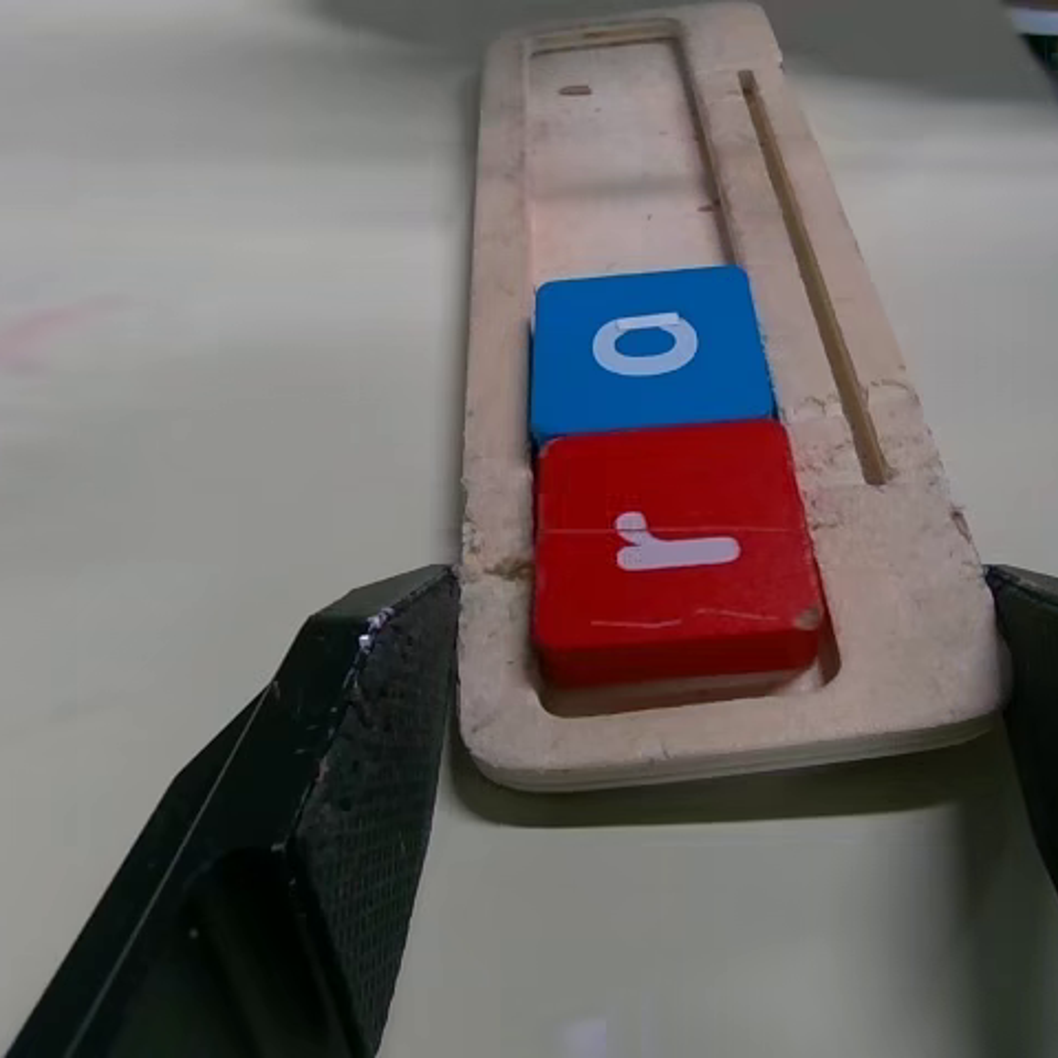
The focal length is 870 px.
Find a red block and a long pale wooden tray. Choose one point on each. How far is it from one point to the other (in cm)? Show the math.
Red block: at (673, 574), depth ≈ 9.4 cm
Long pale wooden tray: at (649, 144), depth ≈ 16.4 cm
Offset across the image ≈ 7.8 cm
Depth offset = 16.4 - 9.4 = 7.0 cm
Total distance = sqrt(offset across the image^2 + depth offset^2) = sqrt(7.8^2 + 7.0^2) = 10.5 cm
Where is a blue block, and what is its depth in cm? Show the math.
Location: (644, 351)
Edge pixels: (532, 364), (760, 337)
Apparent span = sqrt((760 - 532)^2 + (364 - 337)^2) = 230 px
Actual span ≈ 3.1 cm
Distance from the camera = focal length * actual span / apparent span = 870 * 3.1 / 230 = 11.7 cm
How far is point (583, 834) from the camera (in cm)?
9.0
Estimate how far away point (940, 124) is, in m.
0.19
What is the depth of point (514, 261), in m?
0.14
